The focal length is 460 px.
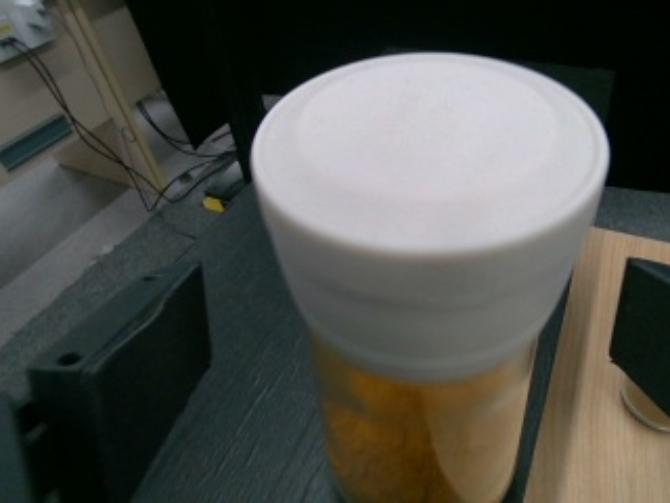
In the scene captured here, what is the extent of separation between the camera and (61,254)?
1.755 meters

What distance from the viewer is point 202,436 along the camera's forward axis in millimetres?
240

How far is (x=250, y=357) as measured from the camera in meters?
0.269

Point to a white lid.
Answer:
[430, 170]

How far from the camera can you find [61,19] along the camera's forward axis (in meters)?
1.241

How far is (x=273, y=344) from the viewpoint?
0.273 m

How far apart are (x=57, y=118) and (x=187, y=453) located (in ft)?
4.630

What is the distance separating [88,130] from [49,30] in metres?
0.303

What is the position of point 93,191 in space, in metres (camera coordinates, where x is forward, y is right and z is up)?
(1.976, -1.020, 0.253)

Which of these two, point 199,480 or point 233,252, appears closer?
point 199,480

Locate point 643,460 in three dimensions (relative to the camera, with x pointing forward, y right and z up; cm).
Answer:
(34.1, 24.3, -16.4)

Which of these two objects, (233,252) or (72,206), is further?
(72,206)

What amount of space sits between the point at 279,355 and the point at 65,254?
5.825 ft

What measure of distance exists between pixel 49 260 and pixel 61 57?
0.796 m

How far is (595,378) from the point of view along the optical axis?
0.390 meters

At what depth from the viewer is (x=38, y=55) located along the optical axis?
1.227 m

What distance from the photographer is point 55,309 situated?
1.547 metres
